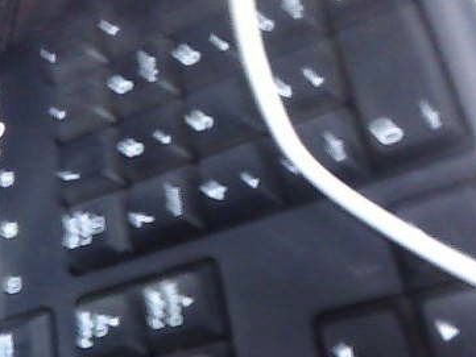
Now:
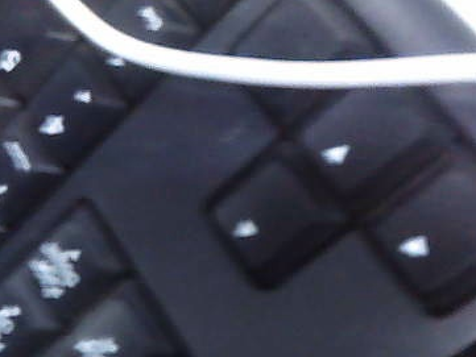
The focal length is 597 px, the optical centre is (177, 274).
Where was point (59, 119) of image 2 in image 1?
[223, 188]
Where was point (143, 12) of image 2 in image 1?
[331, 140]
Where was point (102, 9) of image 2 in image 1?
[297, 120]
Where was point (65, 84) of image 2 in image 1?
[236, 162]
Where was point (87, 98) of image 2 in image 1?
[255, 184]
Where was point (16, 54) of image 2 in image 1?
[209, 120]
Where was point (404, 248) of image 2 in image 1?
out of view
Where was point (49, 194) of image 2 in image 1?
[185, 242]
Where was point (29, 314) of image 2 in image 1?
[124, 330]
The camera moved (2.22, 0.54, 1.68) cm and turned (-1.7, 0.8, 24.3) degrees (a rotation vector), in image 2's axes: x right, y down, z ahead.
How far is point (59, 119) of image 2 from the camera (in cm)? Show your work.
Same point in image 1: (223, 188)
Lens distortion: small
With the camera's turn undone = (223, 188) rotated by (1.7, -0.8, -24.3) degrees = (172, 161)
Shift in x = 172 − 59 = 113 px
Pixels from centre = 172 − 177 = -5 px
Depth = (focal length × move right − pixels from centre × move ahead) / shift = (597 × 2.22 − (-5) × 1.68) / 113 = (1325.34 − (-8.4)) / 113 = 1333.74 / 113 = 11.8 cm
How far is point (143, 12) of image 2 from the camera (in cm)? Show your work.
Same point in image 1: (331, 140)
Lens distortion: small
With the camera's turn undone = (331, 140) rotated by (1.7, -0.8, -24.3) degrees = (251, 72)
Shift in x = 251 − 143 = 108 px
Pixels from centre = 251 − 177 = 74 px
Depth = (focal length × move right − pixels from centre × move ahead) / shift = (597 × 2.22 − 74 × 1.68) / 108 = (1325.34 − 124.32) / 108 = 1201.02 / 108 = 11.1 cm
